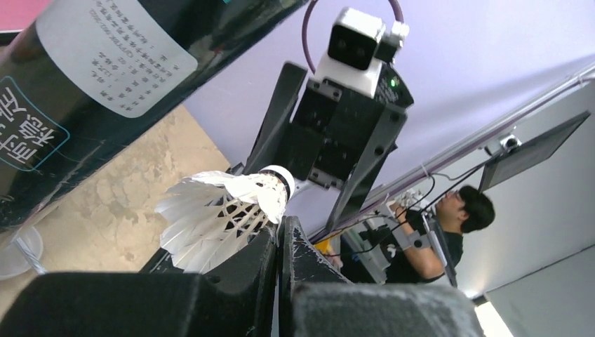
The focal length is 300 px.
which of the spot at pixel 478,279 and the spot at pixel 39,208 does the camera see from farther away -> The spot at pixel 478,279.
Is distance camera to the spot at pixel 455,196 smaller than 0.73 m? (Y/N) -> N.
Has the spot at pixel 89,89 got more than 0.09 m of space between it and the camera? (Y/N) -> Y.
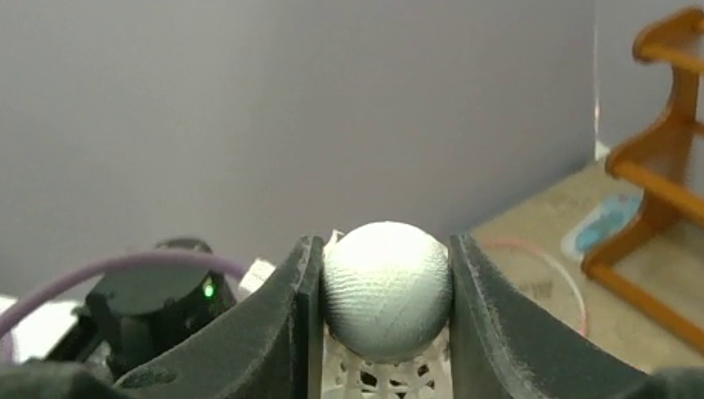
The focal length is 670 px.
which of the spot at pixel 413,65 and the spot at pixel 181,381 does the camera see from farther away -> The spot at pixel 413,65.
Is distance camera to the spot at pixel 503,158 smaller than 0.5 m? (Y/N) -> N.
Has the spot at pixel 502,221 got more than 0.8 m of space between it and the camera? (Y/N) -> Y.
